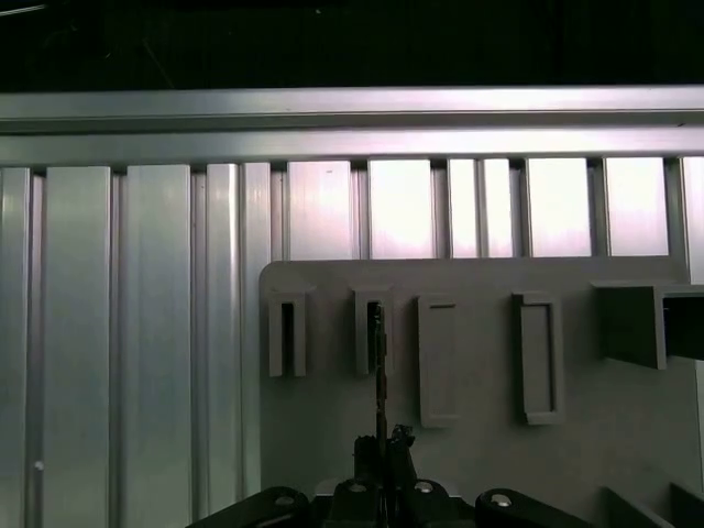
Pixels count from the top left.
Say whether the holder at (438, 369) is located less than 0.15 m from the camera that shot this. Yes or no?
no

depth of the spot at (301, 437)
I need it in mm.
202 mm

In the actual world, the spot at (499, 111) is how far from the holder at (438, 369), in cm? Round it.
13 cm

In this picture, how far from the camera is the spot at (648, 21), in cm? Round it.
101 cm

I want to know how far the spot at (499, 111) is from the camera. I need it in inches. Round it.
8 in

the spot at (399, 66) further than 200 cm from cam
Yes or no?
no

